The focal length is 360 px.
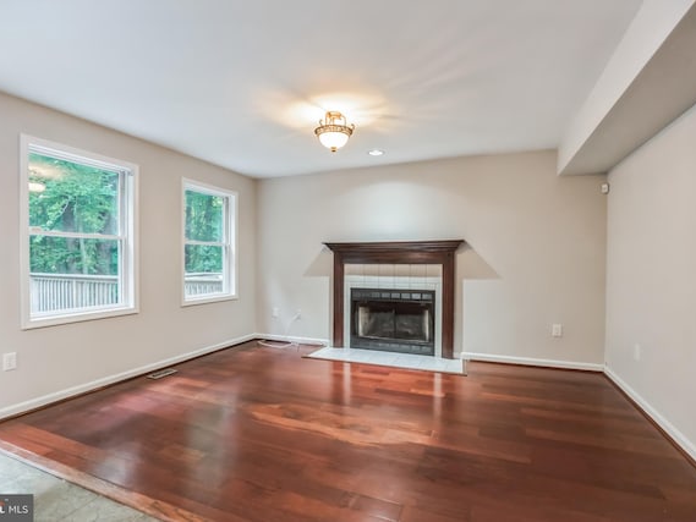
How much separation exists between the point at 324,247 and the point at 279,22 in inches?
129

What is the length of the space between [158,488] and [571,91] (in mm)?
3568

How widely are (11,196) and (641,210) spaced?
4888mm

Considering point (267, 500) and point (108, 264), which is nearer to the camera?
point (267, 500)

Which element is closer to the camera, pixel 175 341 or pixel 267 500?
pixel 267 500

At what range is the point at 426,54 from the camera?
2136 mm

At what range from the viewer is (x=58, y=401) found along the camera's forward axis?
289 cm

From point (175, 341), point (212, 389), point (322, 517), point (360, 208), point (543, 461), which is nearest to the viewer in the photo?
point (322, 517)

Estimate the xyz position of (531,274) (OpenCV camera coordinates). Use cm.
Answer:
(202, 15, 404)

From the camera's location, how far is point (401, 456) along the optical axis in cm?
217

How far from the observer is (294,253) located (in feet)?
16.8

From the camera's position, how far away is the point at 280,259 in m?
5.19

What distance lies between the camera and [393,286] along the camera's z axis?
15.0 feet

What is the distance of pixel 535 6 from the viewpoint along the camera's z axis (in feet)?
5.73

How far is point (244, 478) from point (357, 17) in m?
2.47

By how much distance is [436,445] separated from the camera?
7.54ft

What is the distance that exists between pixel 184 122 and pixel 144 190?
36.7 inches

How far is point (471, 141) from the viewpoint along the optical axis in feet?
12.1

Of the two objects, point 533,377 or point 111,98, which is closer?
point 111,98

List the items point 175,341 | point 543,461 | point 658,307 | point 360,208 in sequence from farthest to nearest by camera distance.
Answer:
point 360,208, point 175,341, point 658,307, point 543,461

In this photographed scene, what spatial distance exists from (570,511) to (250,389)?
2.48m

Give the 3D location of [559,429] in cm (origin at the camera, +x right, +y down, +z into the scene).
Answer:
(146, 117, 254)

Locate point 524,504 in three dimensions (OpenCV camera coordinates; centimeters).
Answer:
(85, 117, 176)
